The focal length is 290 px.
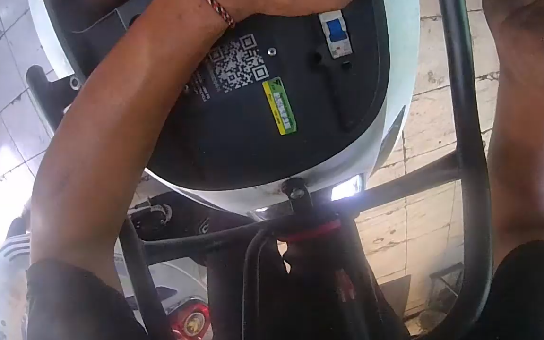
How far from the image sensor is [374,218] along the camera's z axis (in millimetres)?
1415

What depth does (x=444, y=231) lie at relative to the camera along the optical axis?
157.8 centimetres

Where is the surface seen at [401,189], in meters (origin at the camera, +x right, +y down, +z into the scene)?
(0.133, 0.022, 0.279)

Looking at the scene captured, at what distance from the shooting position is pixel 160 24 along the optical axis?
0.440ft

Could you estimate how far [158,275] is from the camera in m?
0.67

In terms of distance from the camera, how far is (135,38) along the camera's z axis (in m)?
0.14

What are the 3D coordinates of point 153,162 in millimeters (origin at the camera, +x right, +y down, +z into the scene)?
(-111, -5, 258)

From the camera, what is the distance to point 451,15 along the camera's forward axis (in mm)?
164

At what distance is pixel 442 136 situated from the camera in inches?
45.83

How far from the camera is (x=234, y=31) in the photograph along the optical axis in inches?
7.69

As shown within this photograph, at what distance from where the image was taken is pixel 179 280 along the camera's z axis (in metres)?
0.70
